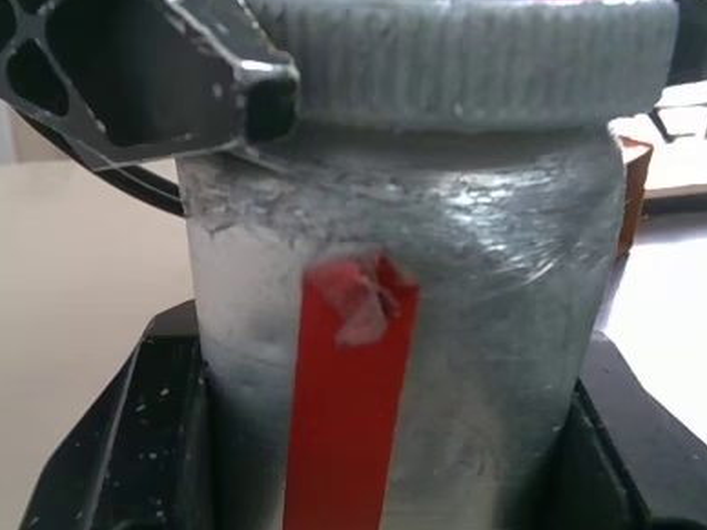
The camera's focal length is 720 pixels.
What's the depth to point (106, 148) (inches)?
It's about 2.4 in away.
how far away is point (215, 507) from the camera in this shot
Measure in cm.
That's 7.8 cm.
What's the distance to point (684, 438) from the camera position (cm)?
About 6.9 cm.
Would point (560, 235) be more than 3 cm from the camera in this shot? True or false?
True.
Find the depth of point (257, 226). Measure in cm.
6.0 cm or so.
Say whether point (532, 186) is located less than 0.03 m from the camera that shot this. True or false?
False.
